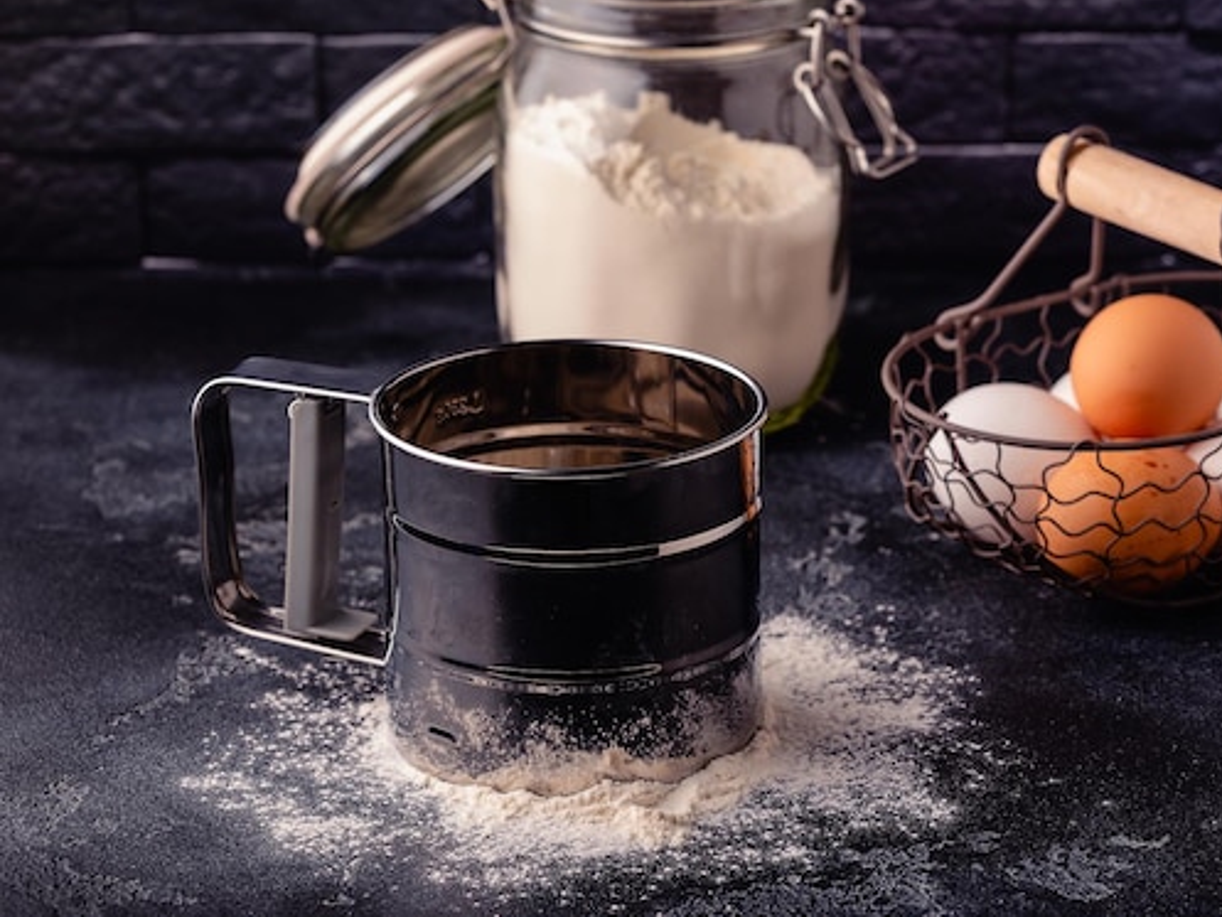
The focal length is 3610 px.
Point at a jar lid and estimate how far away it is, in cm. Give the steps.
Pixel: (402, 143)
Edges: (306, 239), (505, 40)
Size in pixels = √((505 - 306)² + (239 - 40)²) = 281 px
Actual size ≈ 9.5 cm
Distance from the camera = focal length · actual size / size in pixels = 3610 · 9.5 / 281 = 122.0 cm
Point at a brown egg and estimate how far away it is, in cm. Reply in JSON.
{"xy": [1149, 367], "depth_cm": 107.5}
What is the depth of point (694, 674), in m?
0.960
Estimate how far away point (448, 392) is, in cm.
99.9
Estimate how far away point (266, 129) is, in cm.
137.5
